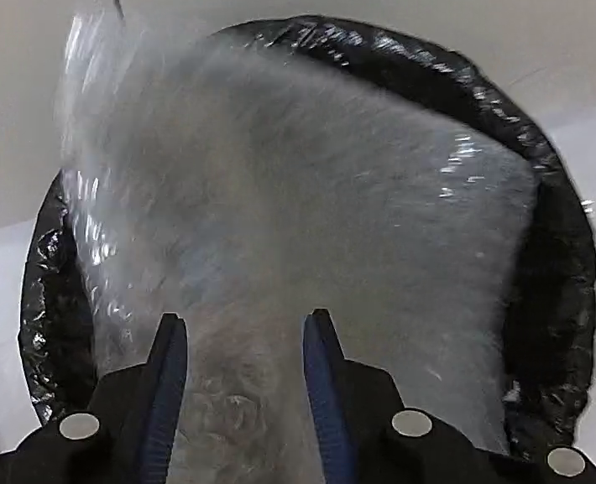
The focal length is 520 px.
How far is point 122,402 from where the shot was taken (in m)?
0.089

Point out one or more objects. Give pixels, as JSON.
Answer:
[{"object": "bin", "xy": [575, 246]}, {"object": "bubble wrap", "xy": [290, 246]}]

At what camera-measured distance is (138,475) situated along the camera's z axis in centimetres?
7.2

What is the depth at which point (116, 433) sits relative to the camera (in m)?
0.081

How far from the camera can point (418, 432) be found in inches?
3.17

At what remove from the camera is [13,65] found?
179 mm

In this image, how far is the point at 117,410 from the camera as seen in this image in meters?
0.087
